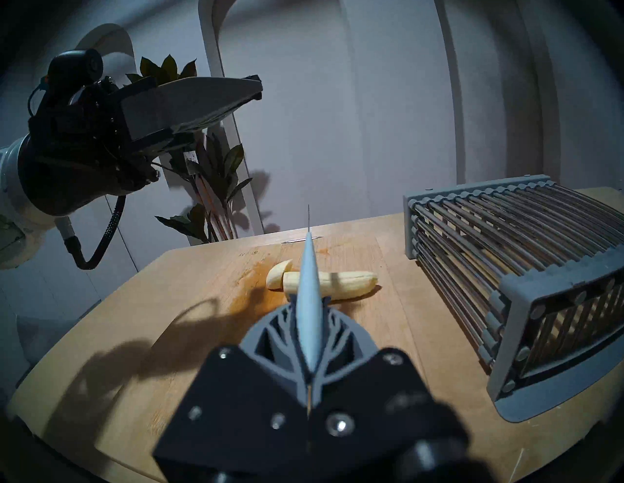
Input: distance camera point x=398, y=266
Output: 31.6 cm.
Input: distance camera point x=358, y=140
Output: 147.3 cm.
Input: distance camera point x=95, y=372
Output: 22.1 cm.
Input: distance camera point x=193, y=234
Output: 134.3 cm.
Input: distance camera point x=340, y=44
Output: 126.2 cm.
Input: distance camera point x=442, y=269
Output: 23.0 cm.
